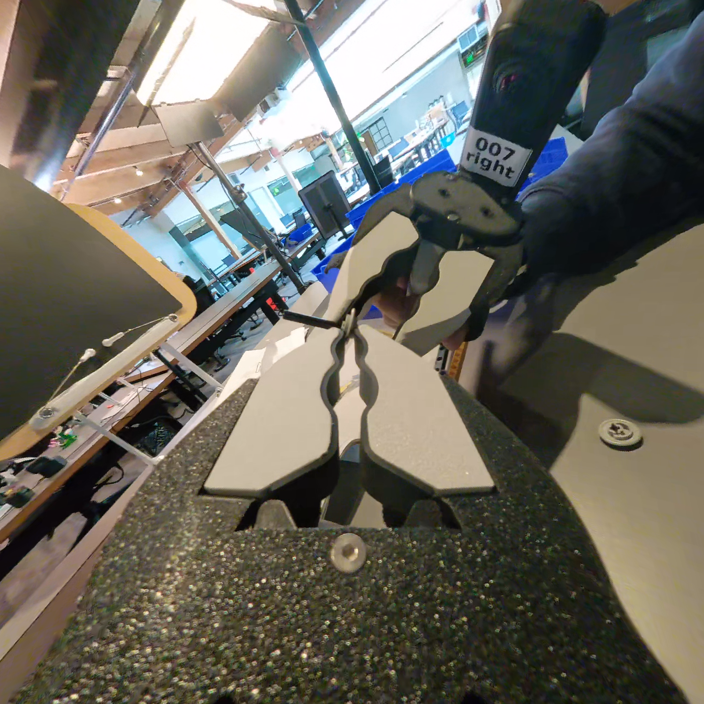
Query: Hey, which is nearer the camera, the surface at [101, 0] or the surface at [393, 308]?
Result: That's the surface at [393, 308].
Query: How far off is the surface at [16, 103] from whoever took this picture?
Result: I'd say 246.0cm.
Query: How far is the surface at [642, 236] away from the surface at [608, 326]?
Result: roughly 13.6cm
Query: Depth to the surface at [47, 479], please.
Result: Approximately 118.8cm.
